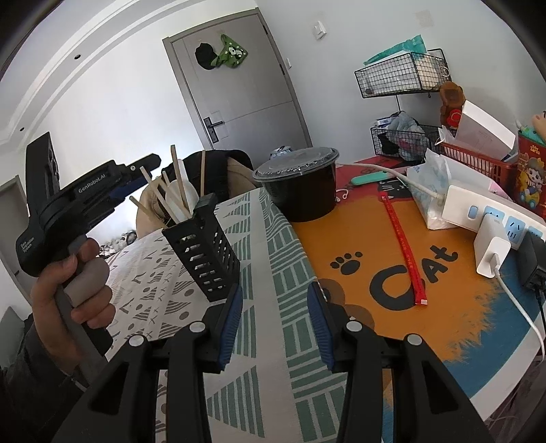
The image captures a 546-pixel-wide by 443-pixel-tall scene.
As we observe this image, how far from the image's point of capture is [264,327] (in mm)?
210

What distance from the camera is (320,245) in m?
0.316

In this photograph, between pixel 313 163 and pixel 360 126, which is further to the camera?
pixel 360 126

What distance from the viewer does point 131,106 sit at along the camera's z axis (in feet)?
4.167

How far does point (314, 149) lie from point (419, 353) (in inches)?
16.36

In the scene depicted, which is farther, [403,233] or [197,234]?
[403,233]

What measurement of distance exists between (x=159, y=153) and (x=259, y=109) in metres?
0.942

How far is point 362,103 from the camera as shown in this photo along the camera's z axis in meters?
0.740

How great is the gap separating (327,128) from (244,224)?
1153 millimetres

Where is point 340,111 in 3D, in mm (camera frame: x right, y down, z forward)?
(371, -671, 962)

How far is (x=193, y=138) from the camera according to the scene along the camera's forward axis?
1555mm

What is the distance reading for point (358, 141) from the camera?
0.949 m

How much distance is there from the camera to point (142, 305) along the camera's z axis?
1.023 ft

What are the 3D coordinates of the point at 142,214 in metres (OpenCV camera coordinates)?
(-0.494, -0.072, 0.681)

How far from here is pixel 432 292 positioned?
174 mm

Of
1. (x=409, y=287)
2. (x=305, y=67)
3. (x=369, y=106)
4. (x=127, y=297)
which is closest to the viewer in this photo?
(x=409, y=287)

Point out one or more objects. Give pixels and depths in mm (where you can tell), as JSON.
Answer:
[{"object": "white power strip", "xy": [459, 205]}, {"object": "black lidded bowl", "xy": [300, 184], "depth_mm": 333}, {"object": "pale spoon bowl", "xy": [179, 199]}, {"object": "red strip", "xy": [403, 245], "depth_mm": 243}, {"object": "patterned cloth", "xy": [270, 283], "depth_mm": 266}, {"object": "orange cat mat", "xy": [375, 252], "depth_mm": 259}]

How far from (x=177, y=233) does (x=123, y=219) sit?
2.106 meters
